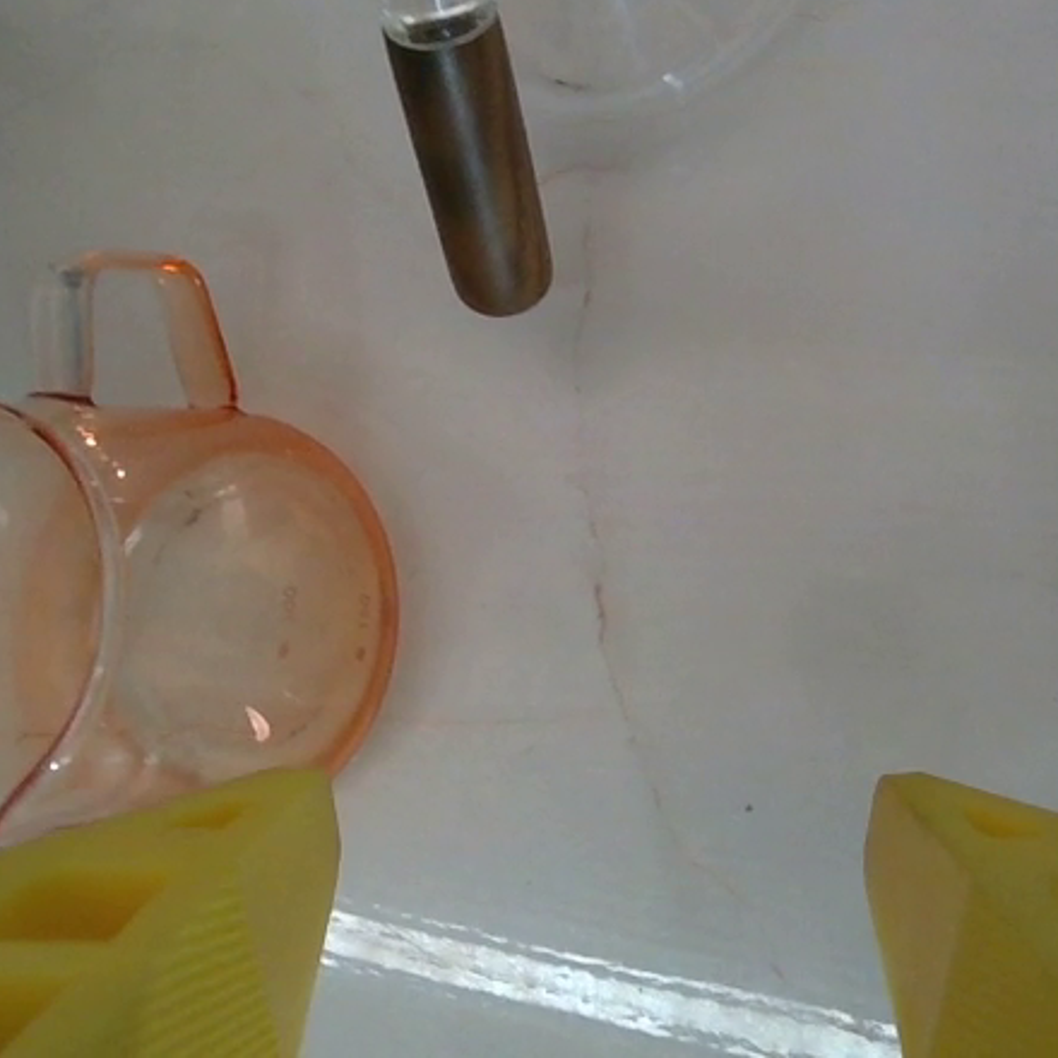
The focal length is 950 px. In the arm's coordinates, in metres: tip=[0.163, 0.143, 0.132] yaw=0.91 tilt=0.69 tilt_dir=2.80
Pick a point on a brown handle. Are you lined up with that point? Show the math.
Brown handle: at (470, 145)
Where the gripper would land if lowered straight down: (734, 728)
Offset right in the image ≈ -0.037 m
Offset up in the image ≈ 0.105 m
Image right, in the arm's axes = (cos(yaw), sin(yaw)) = (cos(0.91), sin(0.91)) = (0.614, 0.790)
Image up, in the arm's axes = (-sin(yaw), cos(yaw)) = (-0.790, 0.614)
Move = offset right × image right + offset up × image up = -0.037 × (0.614, 0.790) + 0.105 × (-0.790, 0.614) = (-0.106, 0.035) m
Goal = tip + move = (0.163, 0.143) + (-0.106, 0.035) = (0.057, 0.178) m
Distance to move = √((-0.106)² + 0.035²) = 0.112 m
Lined up (within 0.02 m)? 0.112 ≥ 0.02, so no
